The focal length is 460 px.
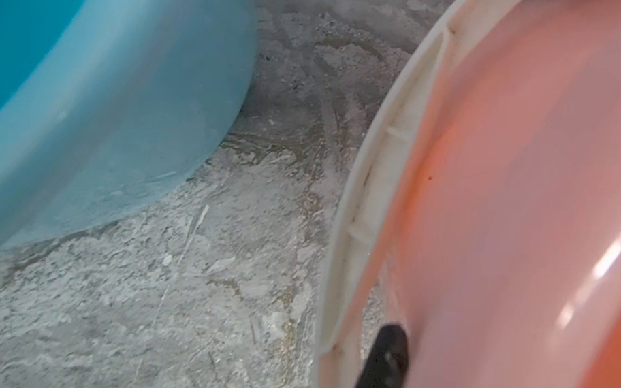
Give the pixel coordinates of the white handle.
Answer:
(412, 133)

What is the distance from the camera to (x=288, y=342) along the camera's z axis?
260 mm

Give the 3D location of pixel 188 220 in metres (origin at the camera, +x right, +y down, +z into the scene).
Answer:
(-0.058, 0.009, 0.267)

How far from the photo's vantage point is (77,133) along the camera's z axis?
0.090 m

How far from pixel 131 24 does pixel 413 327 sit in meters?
0.079

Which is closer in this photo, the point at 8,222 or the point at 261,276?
the point at 8,222

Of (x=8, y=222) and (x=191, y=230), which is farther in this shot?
(x=191, y=230)

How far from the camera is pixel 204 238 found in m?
0.266

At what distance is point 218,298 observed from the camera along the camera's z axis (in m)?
0.264

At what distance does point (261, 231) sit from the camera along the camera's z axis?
0.862ft

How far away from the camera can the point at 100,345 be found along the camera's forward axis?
0.270 metres

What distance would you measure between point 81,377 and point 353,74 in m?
0.187

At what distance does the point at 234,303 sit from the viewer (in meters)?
0.263

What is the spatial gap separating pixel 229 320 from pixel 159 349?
0.107 ft

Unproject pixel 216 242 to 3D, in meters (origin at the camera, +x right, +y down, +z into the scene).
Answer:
(-0.044, 0.020, 0.265)

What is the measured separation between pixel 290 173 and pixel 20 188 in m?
0.176

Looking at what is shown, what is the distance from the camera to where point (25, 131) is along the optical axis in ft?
0.283
